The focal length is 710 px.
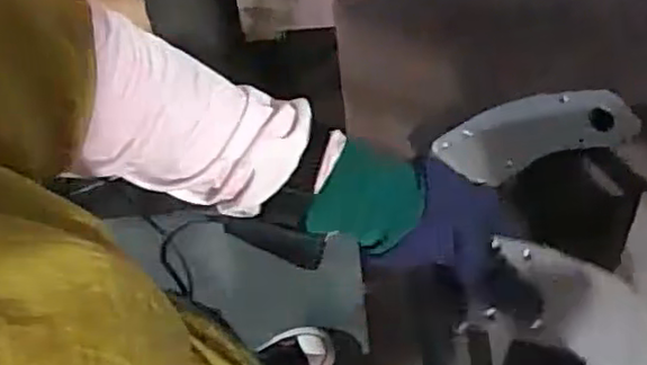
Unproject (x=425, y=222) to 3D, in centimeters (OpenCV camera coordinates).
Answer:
(6.6, 2.6, 45.5)

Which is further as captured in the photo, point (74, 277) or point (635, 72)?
point (635, 72)

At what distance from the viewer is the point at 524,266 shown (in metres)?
0.456

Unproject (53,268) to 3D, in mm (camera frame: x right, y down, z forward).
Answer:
(-92, 29, 256)

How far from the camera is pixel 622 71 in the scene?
696mm

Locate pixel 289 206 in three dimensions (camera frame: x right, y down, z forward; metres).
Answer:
(-0.021, 0.015, 0.466)

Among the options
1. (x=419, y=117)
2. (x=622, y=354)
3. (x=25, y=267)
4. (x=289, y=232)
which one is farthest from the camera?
(x=419, y=117)

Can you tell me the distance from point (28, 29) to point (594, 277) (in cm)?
35.4

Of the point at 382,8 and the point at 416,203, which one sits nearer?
the point at 416,203

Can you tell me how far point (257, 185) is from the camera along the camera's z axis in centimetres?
43.9

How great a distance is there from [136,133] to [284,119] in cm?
8.6

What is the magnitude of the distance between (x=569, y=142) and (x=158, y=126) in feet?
1.187

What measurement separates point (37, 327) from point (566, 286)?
32.1 cm

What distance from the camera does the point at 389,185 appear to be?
46.0 cm

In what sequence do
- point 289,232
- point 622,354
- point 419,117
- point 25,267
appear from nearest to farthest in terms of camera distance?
point 25,267
point 622,354
point 289,232
point 419,117

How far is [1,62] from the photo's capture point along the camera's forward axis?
0.326 metres

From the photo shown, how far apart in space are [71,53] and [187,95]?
79 millimetres

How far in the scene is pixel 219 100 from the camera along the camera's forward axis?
0.435 m

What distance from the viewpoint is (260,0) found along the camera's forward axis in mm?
1323

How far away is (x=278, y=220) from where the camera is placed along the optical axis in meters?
0.481

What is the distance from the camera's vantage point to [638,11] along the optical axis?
70.1cm

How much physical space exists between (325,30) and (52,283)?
1175 millimetres

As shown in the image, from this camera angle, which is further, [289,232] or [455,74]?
[455,74]
